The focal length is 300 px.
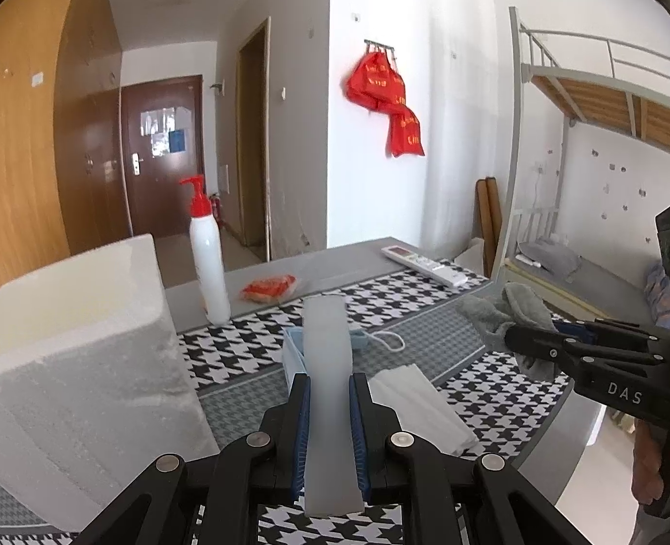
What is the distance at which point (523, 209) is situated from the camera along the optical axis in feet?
4.48

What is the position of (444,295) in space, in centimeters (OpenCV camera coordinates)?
(18.3, 3.6, 47.4)

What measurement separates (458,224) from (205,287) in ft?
7.00

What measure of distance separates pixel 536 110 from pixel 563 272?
135.6 centimetres

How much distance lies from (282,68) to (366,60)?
63.1cm

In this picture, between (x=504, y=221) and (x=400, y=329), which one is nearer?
(x=400, y=329)

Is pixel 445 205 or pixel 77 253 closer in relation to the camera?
pixel 77 253

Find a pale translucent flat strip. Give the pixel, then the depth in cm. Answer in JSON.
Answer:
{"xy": [327, 374], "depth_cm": 12.3}

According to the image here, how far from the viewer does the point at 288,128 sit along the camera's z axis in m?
1.66

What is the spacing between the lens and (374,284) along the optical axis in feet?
1.66

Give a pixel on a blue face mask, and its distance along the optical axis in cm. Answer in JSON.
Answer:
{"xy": [295, 355], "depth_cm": 28.0}

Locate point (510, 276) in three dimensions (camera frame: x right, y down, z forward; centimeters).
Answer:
(91.5, -0.1, 137.2)

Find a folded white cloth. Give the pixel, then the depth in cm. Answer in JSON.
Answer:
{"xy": [423, 413], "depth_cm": 24.3}

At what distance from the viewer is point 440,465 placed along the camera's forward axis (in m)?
0.06

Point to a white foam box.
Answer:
[59,355]

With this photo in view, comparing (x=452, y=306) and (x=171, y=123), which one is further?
(x=171, y=123)

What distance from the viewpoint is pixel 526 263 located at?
4.445ft

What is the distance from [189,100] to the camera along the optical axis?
114.25 inches

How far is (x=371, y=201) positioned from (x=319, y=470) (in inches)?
63.02

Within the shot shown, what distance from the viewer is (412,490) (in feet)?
0.17

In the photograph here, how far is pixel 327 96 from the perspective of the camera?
1265mm
